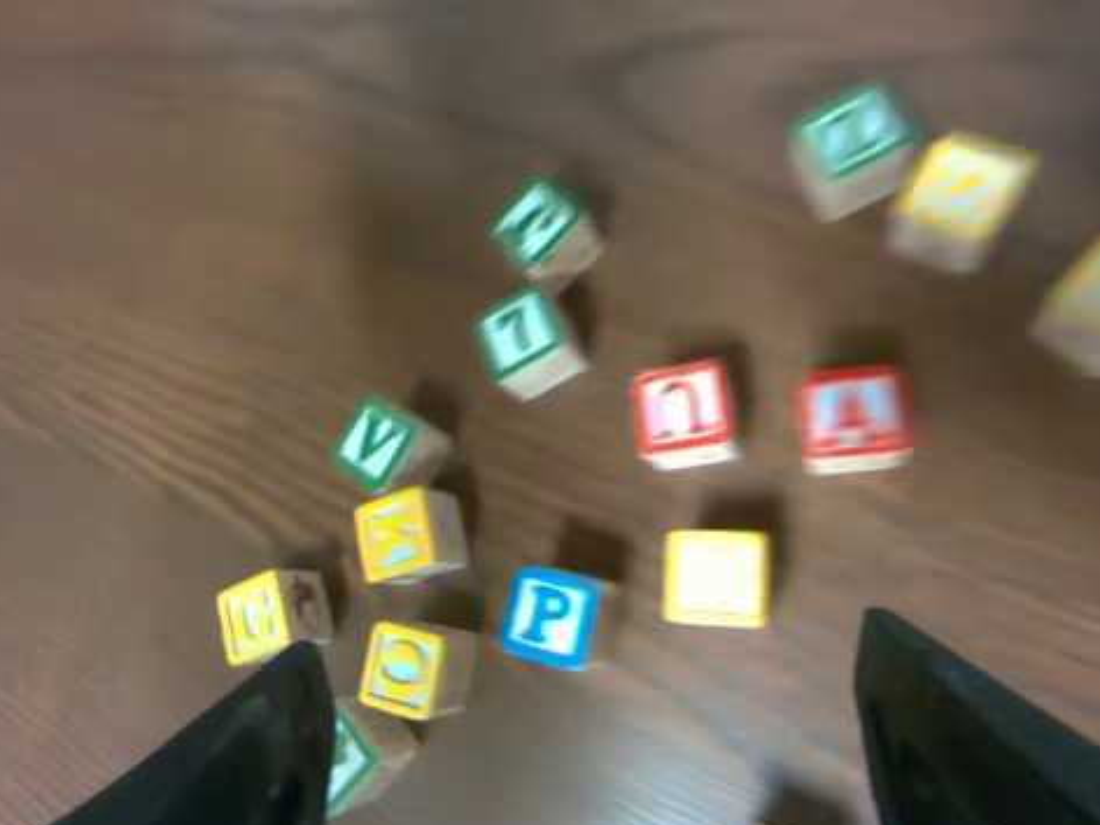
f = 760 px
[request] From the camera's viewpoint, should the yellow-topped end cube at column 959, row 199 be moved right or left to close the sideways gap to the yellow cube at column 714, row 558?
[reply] left
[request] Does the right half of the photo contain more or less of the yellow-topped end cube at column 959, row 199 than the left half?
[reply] more
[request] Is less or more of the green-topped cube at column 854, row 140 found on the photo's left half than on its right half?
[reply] less
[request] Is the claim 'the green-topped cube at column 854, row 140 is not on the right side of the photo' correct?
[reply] no
